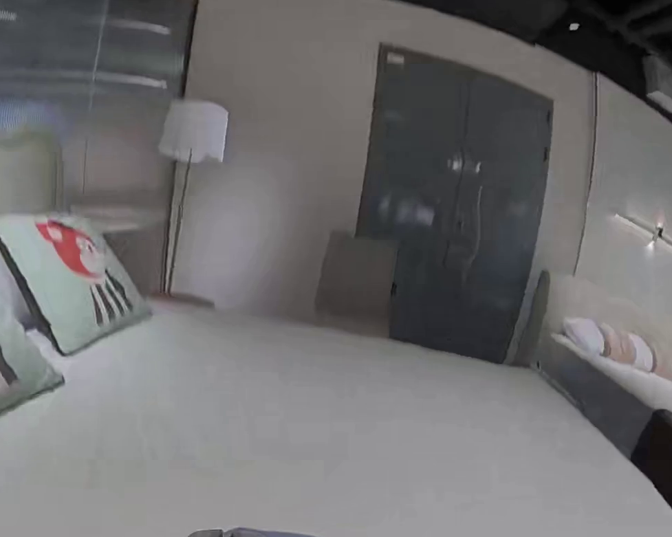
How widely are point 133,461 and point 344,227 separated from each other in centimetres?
256.2

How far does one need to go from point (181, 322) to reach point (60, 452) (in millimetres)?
718

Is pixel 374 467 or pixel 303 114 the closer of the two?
pixel 374 467

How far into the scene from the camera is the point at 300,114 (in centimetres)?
281.6

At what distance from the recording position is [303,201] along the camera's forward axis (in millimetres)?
2879

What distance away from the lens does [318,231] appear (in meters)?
2.905

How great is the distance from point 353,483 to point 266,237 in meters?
2.473

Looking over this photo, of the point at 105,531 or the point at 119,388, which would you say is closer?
the point at 105,531

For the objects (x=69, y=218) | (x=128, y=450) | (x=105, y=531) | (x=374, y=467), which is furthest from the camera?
(x=69, y=218)

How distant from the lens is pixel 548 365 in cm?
268.4

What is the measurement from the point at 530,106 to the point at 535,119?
4.09 inches

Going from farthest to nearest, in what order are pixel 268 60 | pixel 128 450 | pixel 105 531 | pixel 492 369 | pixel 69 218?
pixel 268 60
pixel 492 369
pixel 69 218
pixel 128 450
pixel 105 531

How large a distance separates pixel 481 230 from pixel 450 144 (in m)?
0.679

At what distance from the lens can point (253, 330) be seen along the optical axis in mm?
1179

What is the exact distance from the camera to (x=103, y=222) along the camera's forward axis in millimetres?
1775

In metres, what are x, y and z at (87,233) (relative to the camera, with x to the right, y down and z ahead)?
(-0.701, -0.137, 0.981)

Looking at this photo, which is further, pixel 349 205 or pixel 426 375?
pixel 349 205

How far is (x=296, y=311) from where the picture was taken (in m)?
2.950

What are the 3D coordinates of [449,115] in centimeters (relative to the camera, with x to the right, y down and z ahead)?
(90.1, -119.4, 288.8)

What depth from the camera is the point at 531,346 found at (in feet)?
9.678

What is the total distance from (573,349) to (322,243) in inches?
76.71

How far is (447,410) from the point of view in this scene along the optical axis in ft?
2.898

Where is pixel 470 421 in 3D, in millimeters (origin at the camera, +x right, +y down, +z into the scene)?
(335, 337, 860)
